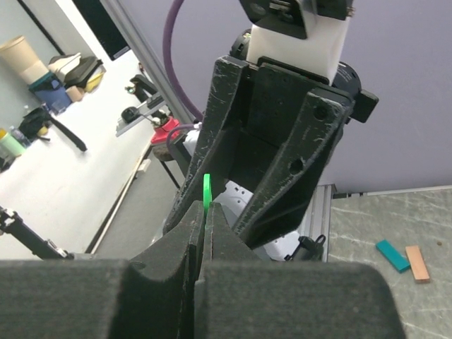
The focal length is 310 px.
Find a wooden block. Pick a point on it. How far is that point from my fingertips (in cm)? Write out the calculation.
Where the fingertips would meet: pixel (207, 206), depth ≈ 14.9 cm
Wooden block: pixel (412, 250), depth ≈ 63.2 cm
Ahead = object depth - fingertip depth = 63.2 - 14.9 = 48.3 cm
Right of the fingertips ≈ 40.8 cm
Down from the fingertips ≈ 15.3 cm
Total distance = √(ahead² + right² + down²) = √(48.3² + 40.8² + 15.3²) = 65.1 cm
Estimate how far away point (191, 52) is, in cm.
69.1
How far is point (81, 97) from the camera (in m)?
2.803
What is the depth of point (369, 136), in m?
0.725
